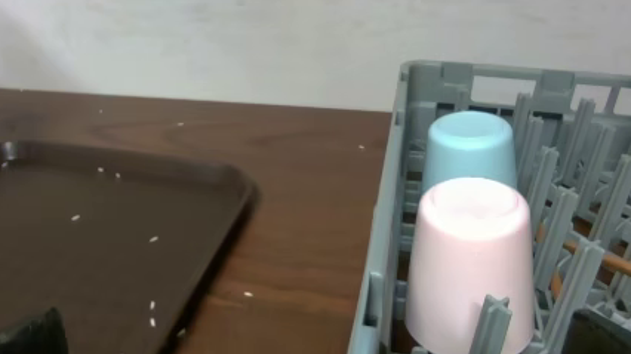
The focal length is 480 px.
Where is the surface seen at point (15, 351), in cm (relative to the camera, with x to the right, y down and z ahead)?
(-4.7, 2.8, 7.6)

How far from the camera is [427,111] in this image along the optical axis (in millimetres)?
485

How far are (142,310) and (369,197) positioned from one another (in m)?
0.219

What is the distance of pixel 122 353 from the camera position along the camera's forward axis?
29.1cm

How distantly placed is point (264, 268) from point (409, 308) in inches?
4.91

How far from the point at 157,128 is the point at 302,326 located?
13.63 inches

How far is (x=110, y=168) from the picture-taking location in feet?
1.577

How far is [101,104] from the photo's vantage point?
628 mm

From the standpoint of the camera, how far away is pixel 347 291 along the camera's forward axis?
342mm

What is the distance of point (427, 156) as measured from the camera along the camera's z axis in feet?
1.110

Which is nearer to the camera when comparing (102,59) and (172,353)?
(172,353)

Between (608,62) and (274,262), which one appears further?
(608,62)

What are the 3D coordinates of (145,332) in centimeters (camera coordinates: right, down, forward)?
(-10.7, 9.8, 30.5)

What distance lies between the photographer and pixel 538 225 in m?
0.351

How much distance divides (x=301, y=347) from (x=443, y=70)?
302 mm

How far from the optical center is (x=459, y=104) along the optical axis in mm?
477

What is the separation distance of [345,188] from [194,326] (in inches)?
7.92

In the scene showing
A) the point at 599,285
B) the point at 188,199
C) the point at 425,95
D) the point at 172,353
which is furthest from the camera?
the point at 425,95

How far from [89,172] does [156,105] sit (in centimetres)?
17.8

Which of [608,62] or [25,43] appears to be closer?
[608,62]

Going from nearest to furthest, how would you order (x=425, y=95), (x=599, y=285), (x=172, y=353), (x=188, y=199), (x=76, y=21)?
(x=172, y=353), (x=599, y=285), (x=188, y=199), (x=425, y=95), (x=76, y=21)

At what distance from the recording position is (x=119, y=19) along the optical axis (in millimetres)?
604

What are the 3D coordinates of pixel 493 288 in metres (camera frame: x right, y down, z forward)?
(0.089, 0.055, 0.238)
